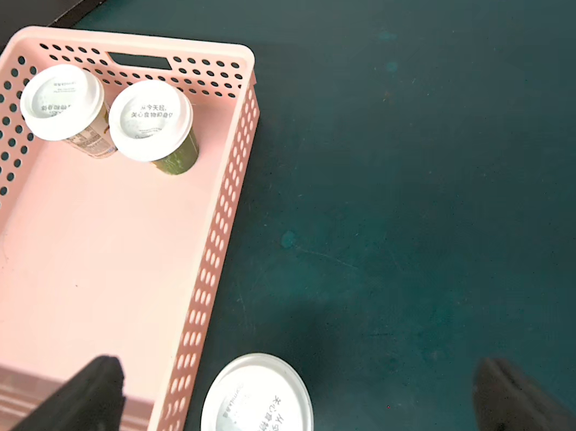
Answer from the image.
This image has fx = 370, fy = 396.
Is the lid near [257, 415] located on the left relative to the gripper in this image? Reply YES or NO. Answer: YES
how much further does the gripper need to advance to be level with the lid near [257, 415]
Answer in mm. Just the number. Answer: 80
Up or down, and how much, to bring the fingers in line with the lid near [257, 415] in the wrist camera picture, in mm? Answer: 145 down
